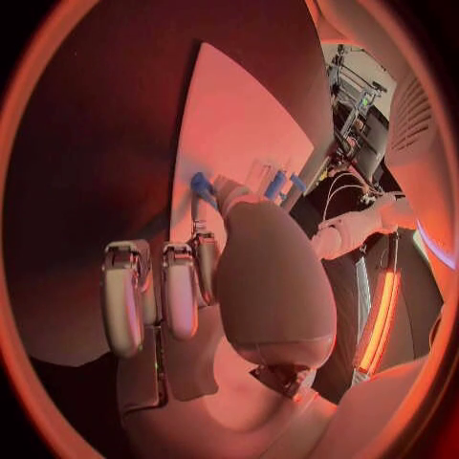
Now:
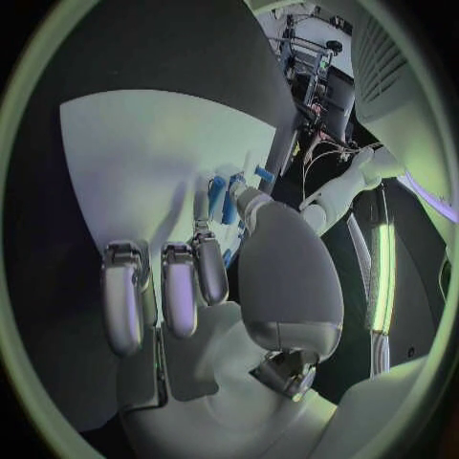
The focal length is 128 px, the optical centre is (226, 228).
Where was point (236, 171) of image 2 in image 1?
[280, 168]
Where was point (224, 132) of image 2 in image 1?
[280, 131]
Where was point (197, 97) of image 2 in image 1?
[272, 95]
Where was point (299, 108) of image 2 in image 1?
[336, 136]
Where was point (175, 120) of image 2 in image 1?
[256, 104]
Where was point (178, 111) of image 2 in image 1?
[259, 99]
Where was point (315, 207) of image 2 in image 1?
[332, 230]
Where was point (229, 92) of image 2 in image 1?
[291, 101]
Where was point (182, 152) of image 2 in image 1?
[252, 130]
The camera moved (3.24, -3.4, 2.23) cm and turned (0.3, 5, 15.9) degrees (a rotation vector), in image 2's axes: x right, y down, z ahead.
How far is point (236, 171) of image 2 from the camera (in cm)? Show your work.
Match in image 1: (280, 168)
Lens distortion: too large to triangulate
Depth ≈ 17.4 cm
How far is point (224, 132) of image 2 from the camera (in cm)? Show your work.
Match in image 1: (280, 131)
Lens distortion: too large to triangulate
Depth ≈ 13.8 cm
